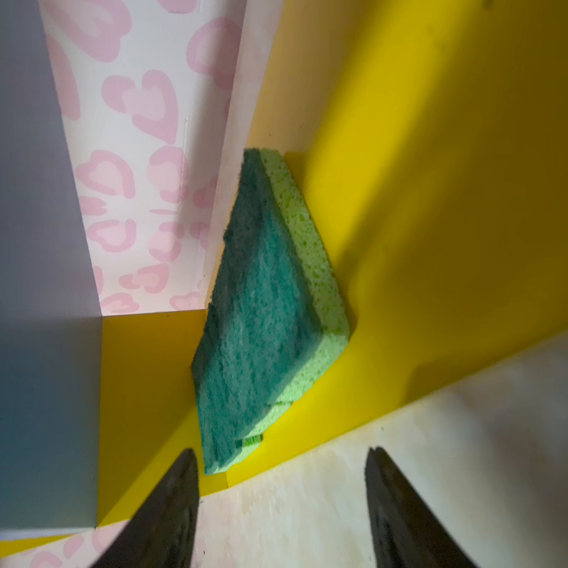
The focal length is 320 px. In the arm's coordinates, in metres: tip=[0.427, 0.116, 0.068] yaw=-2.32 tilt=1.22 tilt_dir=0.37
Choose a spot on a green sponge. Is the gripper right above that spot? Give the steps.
Green sponge: at (274, 338)
Spot straight below the gripper: (420, 429)
Error right in the image ≈ -0.058 m
Error up in the image ≈ 0.024 m
Image right, in the arm's axes = (cos(yaw), sin(yaw)) = (cos(-2.32), sin(-2.32)) = (-0.681, -0.732)
Image up, in the arm's axes = (-sin(yaw), cos(yaw)) = (0.732, -0.681)
Move = error right × image right + error up × image up = -0.058 × (-0.681, -0.732) + 0.024 × (0.732, -0.681) = (0.057, 0.026) m
Target = tip + move = (0.427, 0.116) + (0.057, 0.026) = (0.484, 0.142) m
Distance to move = √(0.057² + 0.026²) = 0.063 m
Lined up (within 0.02 m)? 0.063 ≥ 0.02, so no
